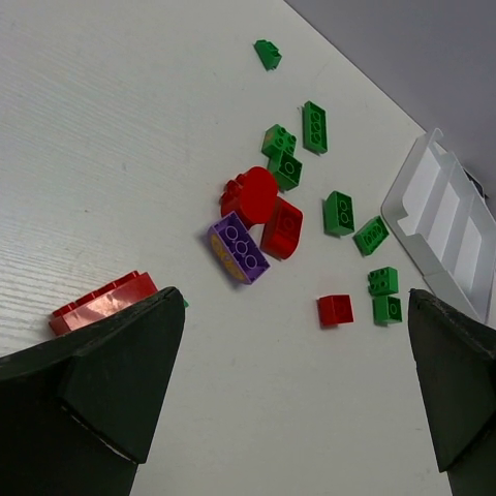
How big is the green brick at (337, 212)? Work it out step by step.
Physical span ≈ 5.5 cm
Endpoints: (337, 191), (339, 234)
Span in pixels = √((339 - 337)² + (234 - 191)²) = 43 px
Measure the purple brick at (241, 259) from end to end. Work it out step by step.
Physical span ≈ 6.3 cm
Endpoints: (217, 222), (255, 279)
Span in pixels = √((255 - 217)² + (279 - 222)²) = 69 px
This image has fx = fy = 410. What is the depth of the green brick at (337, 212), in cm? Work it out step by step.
Depth = focal length · physical span / span in pixels = 410 · 5.5 / 43 = 52.4 cm
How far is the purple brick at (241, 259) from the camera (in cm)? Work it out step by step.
Depth = focal length · physical span / span in pixels = 410 · 6.3 / 69 = 37.4 cm
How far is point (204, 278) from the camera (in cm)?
36.1
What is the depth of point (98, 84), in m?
0.34
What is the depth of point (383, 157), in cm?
64.6
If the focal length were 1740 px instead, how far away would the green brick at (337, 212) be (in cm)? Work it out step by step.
Depth = focal length · physical span / span in pixels = 1740 · 5.5 / 43 = 222.6 cm
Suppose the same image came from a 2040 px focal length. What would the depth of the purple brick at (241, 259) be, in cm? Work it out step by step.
Depth = focal length · physical span / span in pixels = 2040 · 6.3 / 69 = 186.3 cm
